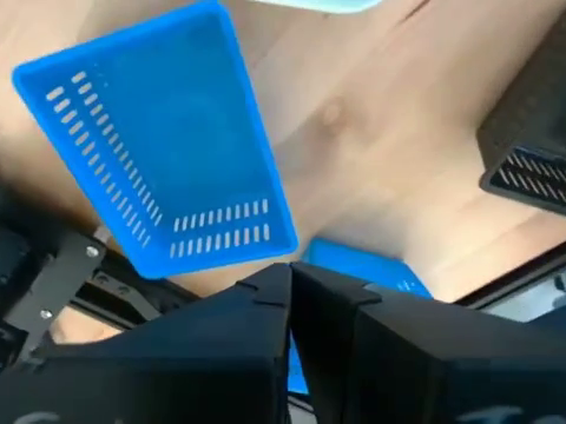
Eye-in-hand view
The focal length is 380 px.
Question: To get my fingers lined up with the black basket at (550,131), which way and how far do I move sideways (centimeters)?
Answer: 18.2 centimeters to the right.

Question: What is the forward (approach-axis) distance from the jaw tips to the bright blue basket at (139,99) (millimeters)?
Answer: 155 millimeters.

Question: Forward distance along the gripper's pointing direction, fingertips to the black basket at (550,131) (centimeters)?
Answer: 15.0 centimeters.

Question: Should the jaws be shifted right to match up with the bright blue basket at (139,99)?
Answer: No.

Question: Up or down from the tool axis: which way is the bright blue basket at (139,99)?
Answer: Up.

